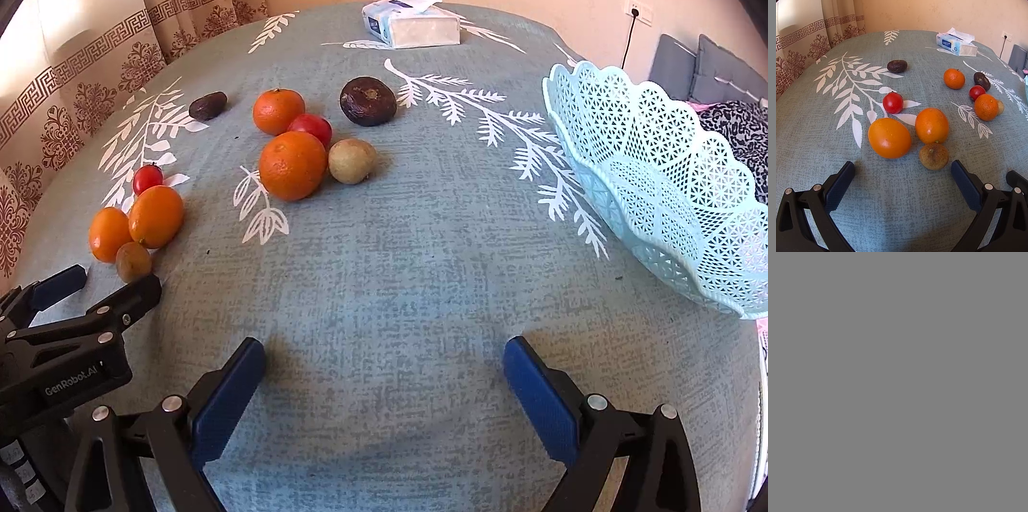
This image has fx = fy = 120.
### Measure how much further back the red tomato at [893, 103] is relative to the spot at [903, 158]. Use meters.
0.025 m

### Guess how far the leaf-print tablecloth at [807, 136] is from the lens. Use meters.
0.133 m

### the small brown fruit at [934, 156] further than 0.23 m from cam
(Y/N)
N

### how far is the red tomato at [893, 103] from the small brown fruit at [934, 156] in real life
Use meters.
0.080 m

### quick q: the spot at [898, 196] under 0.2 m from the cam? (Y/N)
Y

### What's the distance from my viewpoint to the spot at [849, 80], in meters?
0.210 m

